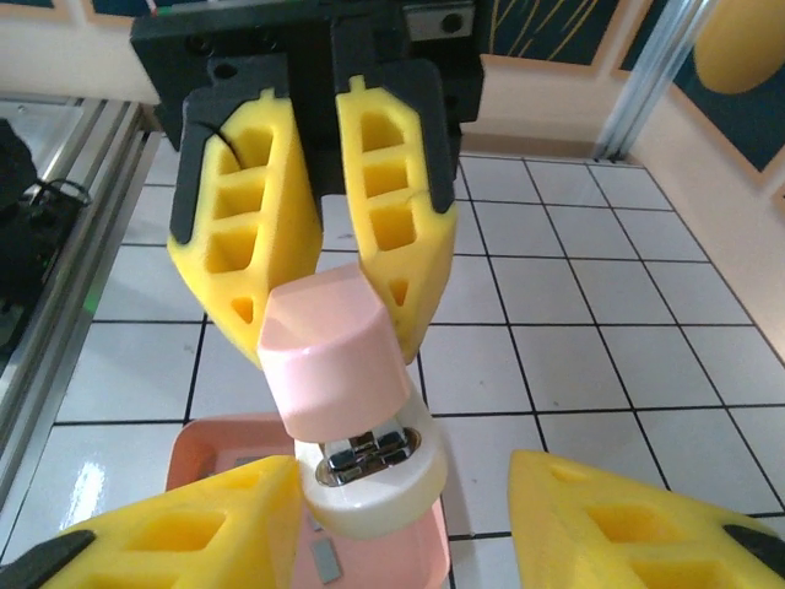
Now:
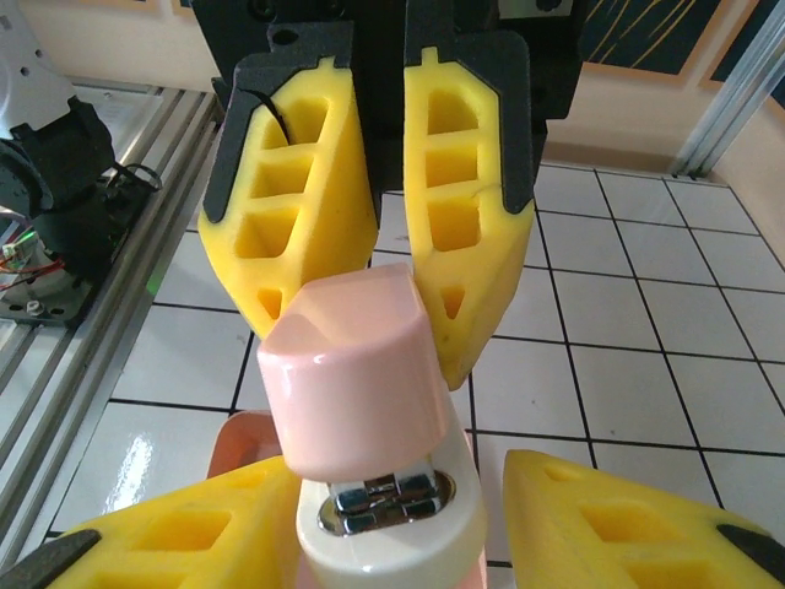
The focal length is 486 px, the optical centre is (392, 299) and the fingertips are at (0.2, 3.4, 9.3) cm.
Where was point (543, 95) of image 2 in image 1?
[456, 101]
